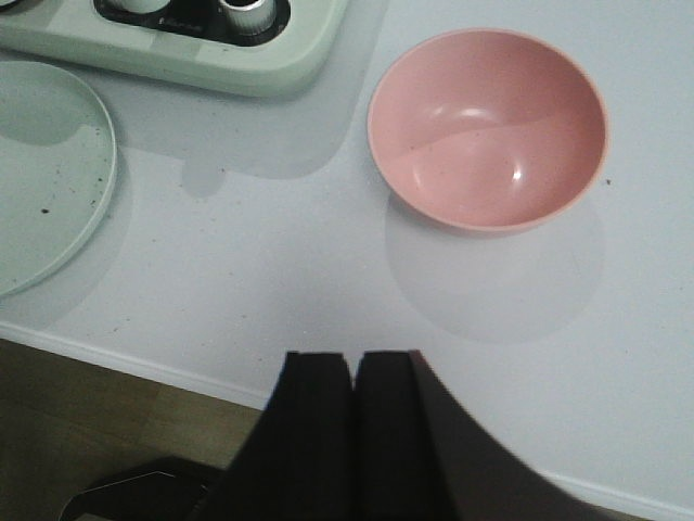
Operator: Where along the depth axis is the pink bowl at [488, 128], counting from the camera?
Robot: 357 millimeters
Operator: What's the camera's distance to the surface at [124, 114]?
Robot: 395 millimeters
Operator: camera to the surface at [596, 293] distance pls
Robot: 326 millimeters
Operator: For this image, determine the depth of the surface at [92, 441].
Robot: 1098 millimeters
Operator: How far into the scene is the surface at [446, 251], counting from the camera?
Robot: 343 millimeters
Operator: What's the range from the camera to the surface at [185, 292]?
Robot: 342 millimeters
